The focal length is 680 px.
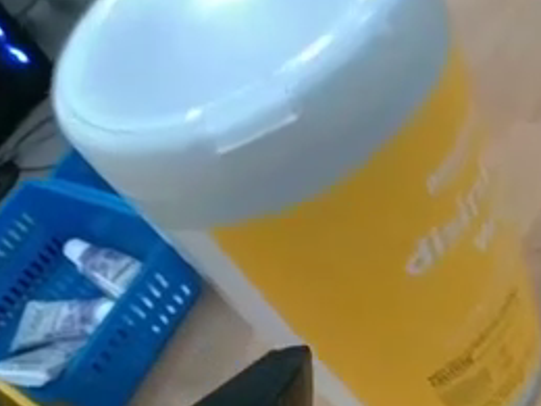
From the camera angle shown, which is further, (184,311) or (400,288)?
(184,311)

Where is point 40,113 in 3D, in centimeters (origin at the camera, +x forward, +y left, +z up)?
(250.8, 78.4, 30.6)

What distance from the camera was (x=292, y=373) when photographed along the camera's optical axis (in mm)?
90

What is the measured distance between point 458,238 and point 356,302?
36mm

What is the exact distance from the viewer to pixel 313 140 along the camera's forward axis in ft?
0.500

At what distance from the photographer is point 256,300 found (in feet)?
0.639

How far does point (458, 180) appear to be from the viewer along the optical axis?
185 mm

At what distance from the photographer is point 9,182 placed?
7.537 ft

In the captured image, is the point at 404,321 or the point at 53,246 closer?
the point at 404,321

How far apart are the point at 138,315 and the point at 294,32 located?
260 millimetres

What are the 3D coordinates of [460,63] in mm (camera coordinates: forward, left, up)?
(180, -52, 38)

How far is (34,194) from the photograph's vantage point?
0.466 m

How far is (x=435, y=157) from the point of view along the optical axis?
17.4 cm

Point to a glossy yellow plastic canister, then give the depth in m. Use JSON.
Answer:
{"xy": [369, 257], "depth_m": 0.182}

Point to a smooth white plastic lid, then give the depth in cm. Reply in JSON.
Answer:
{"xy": [248, 38], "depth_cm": 15.6}

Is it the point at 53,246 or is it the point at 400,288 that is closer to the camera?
the point at 400,288

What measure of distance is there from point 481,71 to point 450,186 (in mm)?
274

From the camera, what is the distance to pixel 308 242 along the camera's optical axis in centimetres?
17.4

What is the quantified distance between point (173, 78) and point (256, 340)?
237 millimetres
